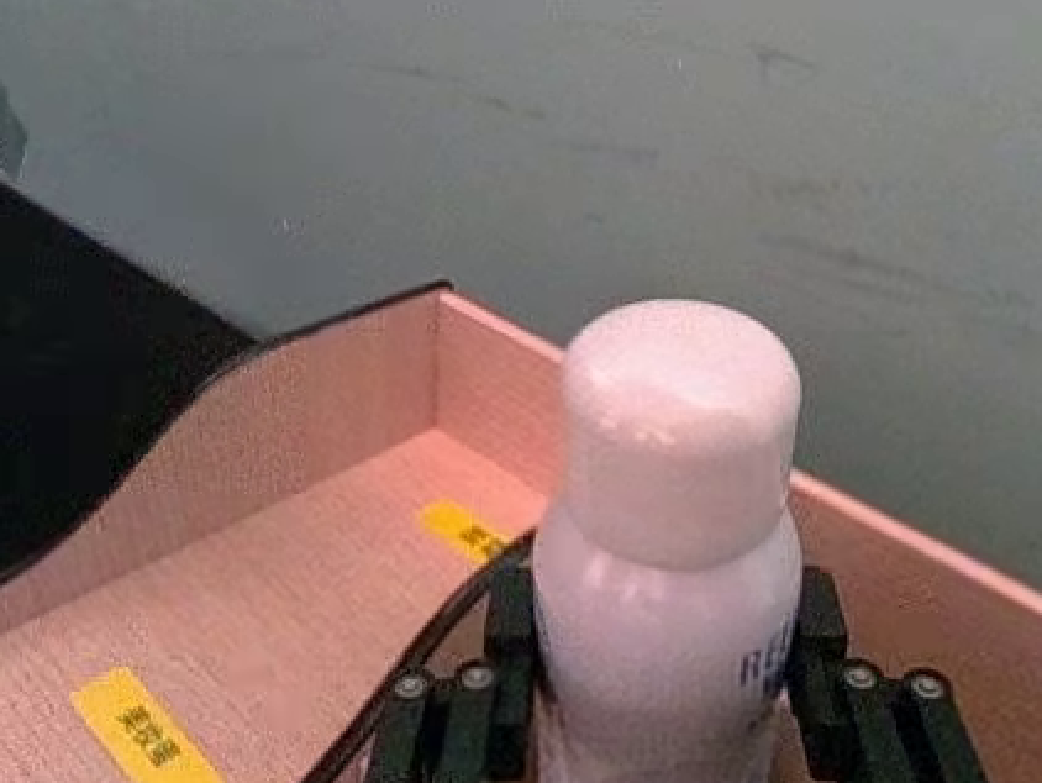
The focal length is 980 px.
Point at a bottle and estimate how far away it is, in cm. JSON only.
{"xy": [672, 505], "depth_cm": 12.3}
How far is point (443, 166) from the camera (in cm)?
42.4
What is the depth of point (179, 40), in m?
0.523
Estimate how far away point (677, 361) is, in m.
0.125
